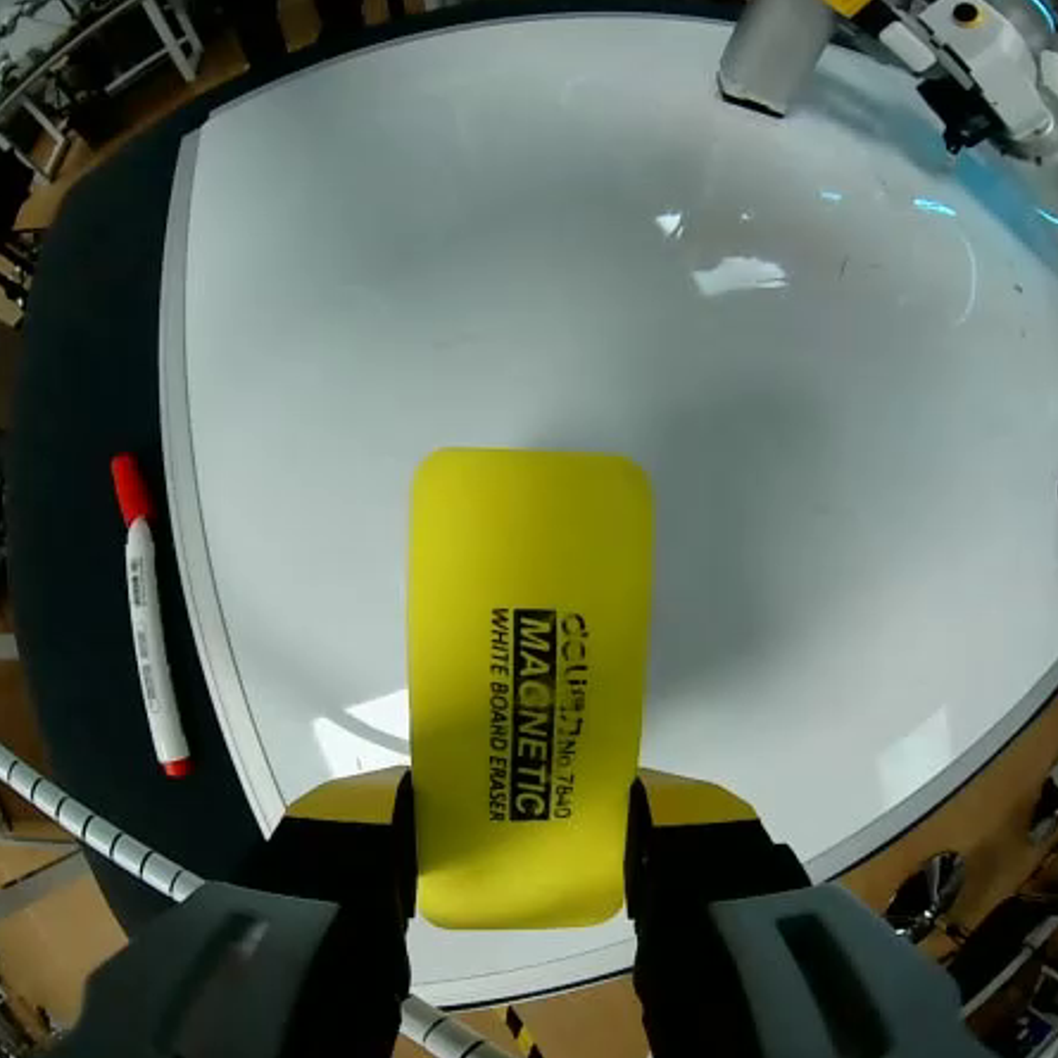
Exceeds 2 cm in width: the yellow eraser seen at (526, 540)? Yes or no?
Yes.

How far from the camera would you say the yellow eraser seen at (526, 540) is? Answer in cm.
It's about 9.0 cm away.

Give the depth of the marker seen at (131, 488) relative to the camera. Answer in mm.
Close to 181 mm.

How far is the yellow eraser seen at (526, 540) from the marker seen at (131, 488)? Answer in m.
The distance is about 0.206 m.

